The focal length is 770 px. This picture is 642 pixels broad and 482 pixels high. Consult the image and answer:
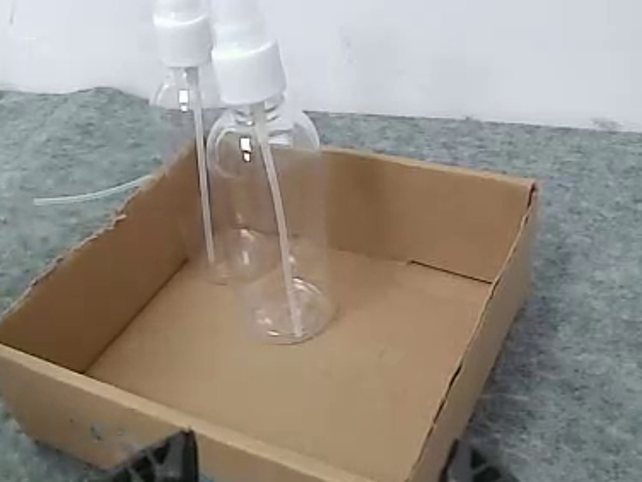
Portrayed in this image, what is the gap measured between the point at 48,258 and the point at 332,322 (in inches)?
7.47

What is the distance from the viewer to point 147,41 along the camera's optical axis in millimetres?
621

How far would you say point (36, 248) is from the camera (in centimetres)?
48.4

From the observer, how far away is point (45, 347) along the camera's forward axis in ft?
1.188

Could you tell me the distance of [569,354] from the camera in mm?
372

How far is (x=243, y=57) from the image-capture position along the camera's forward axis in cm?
33.4

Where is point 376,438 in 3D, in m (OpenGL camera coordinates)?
(0.026, -0.092, -0.357)

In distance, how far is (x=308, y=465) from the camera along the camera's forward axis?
0.834ft

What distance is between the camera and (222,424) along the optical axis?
0.367 m

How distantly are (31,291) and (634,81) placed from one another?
1.344ft

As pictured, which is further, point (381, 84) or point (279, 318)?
point (381, 84)

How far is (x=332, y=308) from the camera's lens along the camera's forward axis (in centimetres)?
42.0

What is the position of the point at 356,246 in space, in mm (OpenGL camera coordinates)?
(21, -4, -457)

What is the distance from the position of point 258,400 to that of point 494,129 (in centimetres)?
28.3

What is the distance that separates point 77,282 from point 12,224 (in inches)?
6.31

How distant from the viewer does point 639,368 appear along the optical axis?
0.362 meters

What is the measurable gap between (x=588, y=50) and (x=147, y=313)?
0.335 meters

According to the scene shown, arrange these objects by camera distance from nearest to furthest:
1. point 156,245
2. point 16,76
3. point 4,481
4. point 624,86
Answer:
1. point 4,481
2. point 156,245
3. point 624,86
4. point 16,76

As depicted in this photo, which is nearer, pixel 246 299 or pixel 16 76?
pixel 246 299

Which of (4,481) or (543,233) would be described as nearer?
(4,481)

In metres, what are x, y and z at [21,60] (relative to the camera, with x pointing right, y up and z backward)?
(-0.262, 0.157, -0.670)

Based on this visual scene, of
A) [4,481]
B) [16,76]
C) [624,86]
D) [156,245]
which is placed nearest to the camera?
[4,481]

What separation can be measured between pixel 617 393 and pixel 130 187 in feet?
1.110
